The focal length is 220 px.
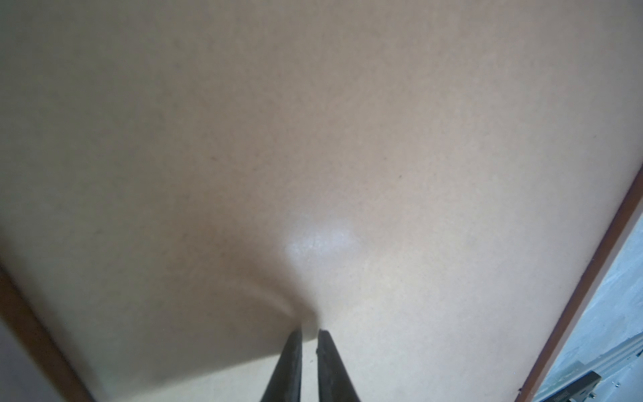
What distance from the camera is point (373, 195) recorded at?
0.081m

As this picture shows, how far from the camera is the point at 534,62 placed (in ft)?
0.280

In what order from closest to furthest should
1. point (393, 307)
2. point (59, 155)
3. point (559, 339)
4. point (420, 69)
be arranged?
point (59, 155) → point (420, 69) → point (393, 307) → point (559, 339)

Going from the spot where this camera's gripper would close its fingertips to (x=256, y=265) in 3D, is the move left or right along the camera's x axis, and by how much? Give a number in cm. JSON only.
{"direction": "left", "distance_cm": 1.8}

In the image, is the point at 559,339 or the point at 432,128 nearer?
the point at 432,128

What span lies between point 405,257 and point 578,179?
118 mm

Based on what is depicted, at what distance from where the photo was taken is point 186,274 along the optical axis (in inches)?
2.73

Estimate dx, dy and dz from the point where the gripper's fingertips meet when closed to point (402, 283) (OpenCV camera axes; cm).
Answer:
(4.2, -1.9, 1.0)

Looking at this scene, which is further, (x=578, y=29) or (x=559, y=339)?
(x=559, y=339)

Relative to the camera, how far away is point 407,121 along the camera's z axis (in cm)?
7.5

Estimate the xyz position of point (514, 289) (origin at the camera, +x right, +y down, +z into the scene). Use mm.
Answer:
(133, 49, 148)

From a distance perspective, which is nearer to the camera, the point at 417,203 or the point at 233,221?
the point at 233,221

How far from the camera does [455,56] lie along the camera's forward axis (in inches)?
2.88

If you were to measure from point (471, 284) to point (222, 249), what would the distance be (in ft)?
0.439

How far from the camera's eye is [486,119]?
86 mm

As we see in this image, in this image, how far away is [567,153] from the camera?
11.3cm

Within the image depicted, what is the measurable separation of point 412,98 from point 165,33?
0.226 feet

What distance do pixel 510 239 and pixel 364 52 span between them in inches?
4.94

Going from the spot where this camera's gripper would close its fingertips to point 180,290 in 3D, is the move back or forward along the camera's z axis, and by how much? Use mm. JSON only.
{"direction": "back", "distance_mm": 24}

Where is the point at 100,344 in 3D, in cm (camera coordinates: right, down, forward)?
(-6.4, 3.8, 6.8)

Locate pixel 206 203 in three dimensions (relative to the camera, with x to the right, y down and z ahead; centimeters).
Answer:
(-3.0, -0.2, 6.3)

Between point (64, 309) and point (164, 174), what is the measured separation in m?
0.046

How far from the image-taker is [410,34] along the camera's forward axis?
66mm

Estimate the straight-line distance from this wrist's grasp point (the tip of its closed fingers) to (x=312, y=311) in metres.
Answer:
0.012

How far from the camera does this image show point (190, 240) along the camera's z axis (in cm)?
6.6

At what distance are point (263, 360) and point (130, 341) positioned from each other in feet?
0.158

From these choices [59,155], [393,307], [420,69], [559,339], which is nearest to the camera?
[59,155]
